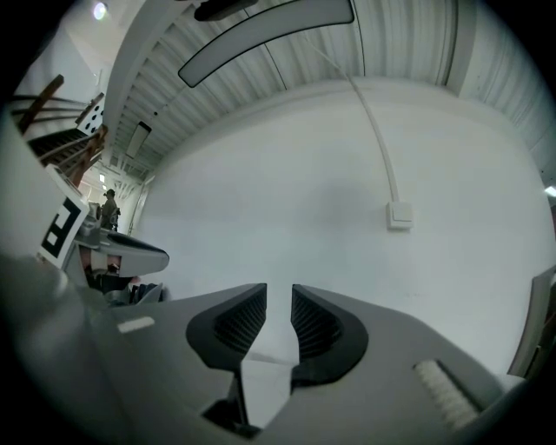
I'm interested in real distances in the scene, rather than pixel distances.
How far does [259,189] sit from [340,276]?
52.0 cm

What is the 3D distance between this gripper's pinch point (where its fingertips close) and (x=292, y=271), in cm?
38.6

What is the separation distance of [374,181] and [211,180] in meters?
0.953

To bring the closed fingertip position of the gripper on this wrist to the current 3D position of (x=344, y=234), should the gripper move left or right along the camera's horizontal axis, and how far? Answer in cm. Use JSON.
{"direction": "right", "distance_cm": 22.9}

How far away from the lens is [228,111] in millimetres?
1177

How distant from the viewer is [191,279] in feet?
2.160

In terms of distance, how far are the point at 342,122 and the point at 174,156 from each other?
2.168m

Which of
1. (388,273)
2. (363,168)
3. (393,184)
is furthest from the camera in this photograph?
(363,168)

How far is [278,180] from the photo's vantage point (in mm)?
605

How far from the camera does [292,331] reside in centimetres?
39.4

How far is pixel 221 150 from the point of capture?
913 millimetres

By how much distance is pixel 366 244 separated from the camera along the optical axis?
39.4cm

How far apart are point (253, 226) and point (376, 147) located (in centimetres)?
66.7

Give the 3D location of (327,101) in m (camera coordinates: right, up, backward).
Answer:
(0.303, 0.783, -0.660)

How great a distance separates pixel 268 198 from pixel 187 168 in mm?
1120

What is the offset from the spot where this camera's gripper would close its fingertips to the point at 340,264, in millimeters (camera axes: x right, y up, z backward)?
(207, -98, -302)

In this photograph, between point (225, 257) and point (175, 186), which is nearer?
point (225, 257)

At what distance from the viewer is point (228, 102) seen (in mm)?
1058

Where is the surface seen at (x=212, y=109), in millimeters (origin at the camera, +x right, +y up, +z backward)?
(-787, 1261, -1135)

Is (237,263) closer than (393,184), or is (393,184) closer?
(393,184)

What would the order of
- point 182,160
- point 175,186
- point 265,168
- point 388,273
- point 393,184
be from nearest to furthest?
point 388,273
point 393,184
point 265,168
point 175,186
point 182,160

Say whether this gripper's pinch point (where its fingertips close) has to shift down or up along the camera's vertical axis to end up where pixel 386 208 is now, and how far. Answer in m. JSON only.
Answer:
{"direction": "up", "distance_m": 0.095}

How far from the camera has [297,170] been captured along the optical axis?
1.905 ft

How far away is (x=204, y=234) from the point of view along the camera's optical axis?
70.6 centimetres

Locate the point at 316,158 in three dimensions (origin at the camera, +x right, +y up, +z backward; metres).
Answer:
(0.164, 0.283, -0.561)

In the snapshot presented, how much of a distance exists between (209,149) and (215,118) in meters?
0.668

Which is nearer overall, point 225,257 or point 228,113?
point 225,257
